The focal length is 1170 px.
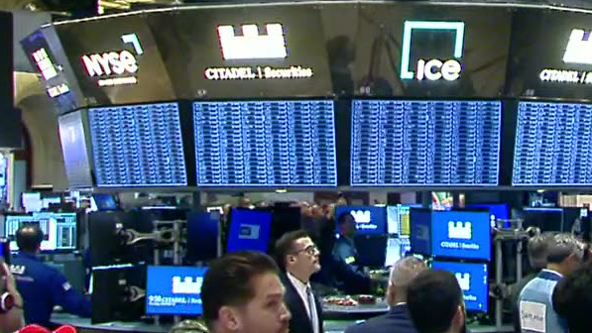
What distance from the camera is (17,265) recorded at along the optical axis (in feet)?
25.1

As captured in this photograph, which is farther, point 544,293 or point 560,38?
point 560,38

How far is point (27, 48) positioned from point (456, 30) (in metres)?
3.73

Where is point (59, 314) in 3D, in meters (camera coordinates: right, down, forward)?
(-1.78, 1.13, 9.12)

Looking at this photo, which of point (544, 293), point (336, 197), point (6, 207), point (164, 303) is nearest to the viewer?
point (544, 293)

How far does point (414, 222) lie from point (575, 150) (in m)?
1.36

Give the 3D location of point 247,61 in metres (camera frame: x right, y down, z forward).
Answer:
(-0.35, -0.76, 8.60)

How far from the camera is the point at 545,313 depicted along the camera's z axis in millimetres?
5353

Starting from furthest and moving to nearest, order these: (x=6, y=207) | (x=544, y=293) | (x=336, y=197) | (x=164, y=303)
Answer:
(x=336, y=197)
(x=6, y=207)
(x=164, y=303)
(x=544, y=293)

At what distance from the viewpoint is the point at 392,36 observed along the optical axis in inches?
325

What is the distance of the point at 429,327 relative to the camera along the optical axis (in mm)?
3302

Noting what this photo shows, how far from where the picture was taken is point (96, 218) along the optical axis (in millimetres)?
8199

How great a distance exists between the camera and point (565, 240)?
549 centimetres

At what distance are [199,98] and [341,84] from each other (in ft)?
3.69

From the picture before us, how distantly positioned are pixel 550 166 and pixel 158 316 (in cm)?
313

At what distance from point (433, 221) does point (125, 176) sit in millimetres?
2629

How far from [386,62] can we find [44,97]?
46.9 ft

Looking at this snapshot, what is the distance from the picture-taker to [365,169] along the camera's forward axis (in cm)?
862

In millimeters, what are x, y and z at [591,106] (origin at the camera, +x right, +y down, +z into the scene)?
(2266, -462, 8804)

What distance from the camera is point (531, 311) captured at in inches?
214

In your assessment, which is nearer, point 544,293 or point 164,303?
point 544,293

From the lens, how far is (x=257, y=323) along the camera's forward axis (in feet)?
9.24
